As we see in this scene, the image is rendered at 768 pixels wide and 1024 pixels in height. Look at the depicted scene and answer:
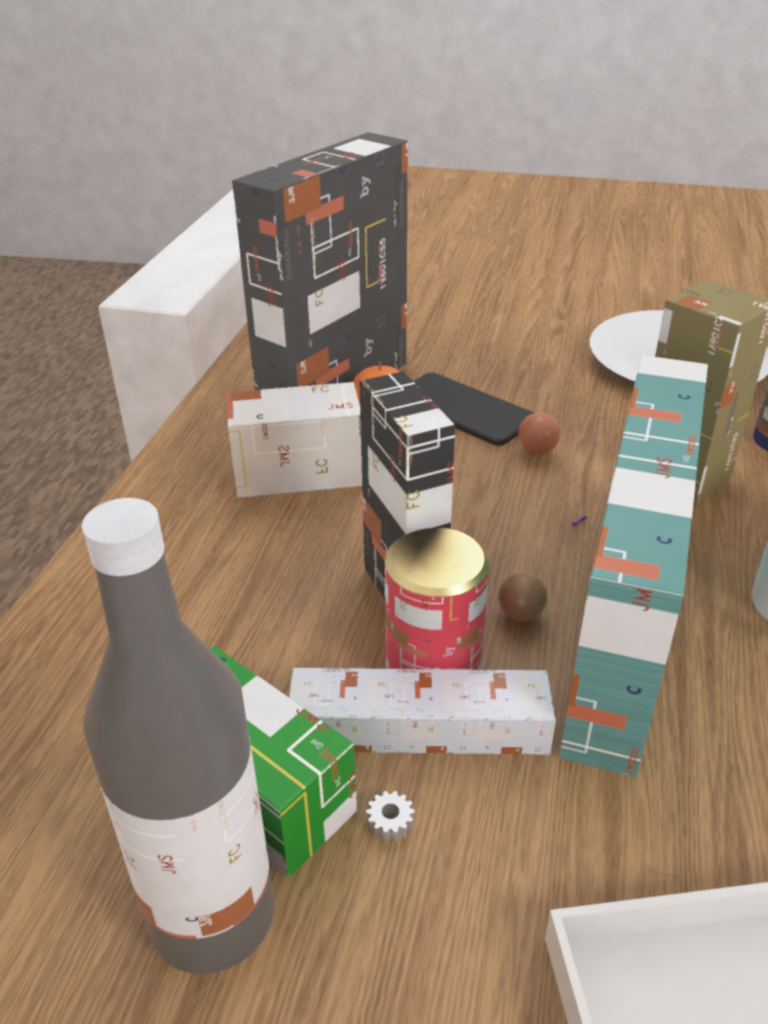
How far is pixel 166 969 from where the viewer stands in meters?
0.53

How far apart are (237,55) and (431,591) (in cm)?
311.5

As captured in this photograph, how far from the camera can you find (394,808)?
601mm

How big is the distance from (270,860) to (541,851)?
17.3 centimetres

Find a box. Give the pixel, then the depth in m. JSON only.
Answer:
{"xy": [431, 708], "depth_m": 0.628}

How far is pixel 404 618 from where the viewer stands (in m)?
0.64

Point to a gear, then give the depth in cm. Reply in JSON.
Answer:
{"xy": [390, 825], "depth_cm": 58.5}

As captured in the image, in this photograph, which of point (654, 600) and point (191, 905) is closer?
point (191, 905)

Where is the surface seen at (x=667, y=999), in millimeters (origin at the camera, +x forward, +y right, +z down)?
(506, 158, 271)

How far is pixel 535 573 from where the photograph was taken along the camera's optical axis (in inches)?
31.33

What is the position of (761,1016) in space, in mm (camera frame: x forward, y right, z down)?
(499, 207, 276)

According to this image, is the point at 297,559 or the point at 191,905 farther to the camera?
the point at 297,559

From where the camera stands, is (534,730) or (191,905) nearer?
(191,905)

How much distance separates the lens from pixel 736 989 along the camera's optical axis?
0.51 meters

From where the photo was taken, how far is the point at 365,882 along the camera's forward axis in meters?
0.57

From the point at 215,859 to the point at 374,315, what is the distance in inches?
26.80

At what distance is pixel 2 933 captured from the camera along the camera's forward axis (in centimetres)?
54.3

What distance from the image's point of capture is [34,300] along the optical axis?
3.47 metres

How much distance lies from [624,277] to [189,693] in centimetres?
107.5
